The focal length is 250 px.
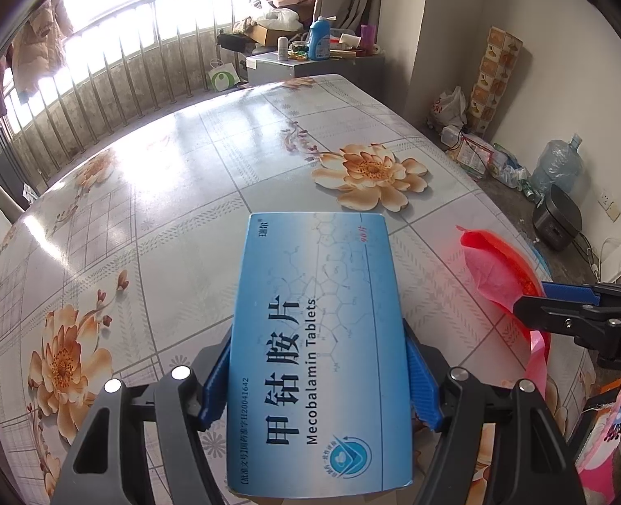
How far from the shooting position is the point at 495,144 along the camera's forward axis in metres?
1.175

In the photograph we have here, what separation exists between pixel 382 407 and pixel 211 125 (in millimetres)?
324

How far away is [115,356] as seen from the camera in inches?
4.63

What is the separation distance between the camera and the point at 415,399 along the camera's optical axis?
6.7cm

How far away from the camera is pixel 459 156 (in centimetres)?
102.8

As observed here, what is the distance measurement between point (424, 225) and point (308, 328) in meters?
0.142

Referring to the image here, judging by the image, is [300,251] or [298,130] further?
[298,130]

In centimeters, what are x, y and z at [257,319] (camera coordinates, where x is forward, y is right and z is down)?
(7.9, -1.8, 2.2)

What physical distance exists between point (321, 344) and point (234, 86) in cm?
216.8

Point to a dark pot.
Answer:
(556, 222)

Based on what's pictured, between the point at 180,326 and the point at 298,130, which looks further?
the point at 298,130

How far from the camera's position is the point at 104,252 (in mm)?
164

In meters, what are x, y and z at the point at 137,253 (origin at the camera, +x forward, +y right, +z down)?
(0.163, -0.135, 0.000)

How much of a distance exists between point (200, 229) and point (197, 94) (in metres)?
2.110

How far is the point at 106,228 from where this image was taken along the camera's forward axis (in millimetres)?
179

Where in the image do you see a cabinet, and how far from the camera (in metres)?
[312,64], 0.737 metres

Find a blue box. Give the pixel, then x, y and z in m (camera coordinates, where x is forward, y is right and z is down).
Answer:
[319, 347], at (0.074, 0.003, 0.029)

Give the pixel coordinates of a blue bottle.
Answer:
(319, 38)

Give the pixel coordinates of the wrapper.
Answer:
(501,269)

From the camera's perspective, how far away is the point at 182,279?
15.1cm

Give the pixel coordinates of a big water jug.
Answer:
[556,166]

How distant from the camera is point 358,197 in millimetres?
193

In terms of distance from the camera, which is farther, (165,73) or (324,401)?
(165,73)
